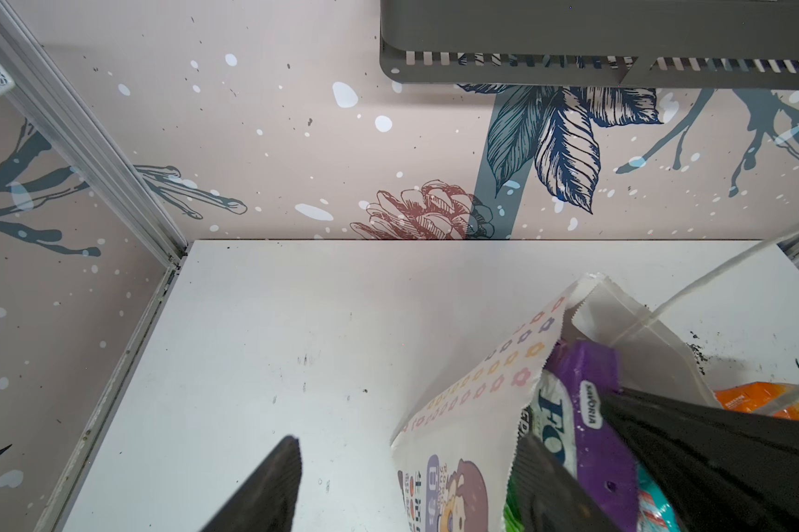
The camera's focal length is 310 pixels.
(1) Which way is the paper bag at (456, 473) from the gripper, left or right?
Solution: Right
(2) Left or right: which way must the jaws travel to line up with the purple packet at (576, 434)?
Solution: Right
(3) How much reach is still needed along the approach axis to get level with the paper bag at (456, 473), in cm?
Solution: 5.4 cm
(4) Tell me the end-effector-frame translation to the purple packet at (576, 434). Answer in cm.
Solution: 8.3 cm to the right; 4.5 cm down; 3.8 cm forward
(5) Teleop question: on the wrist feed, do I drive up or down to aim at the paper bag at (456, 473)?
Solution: Down
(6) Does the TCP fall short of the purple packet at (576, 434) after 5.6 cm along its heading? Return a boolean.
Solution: False
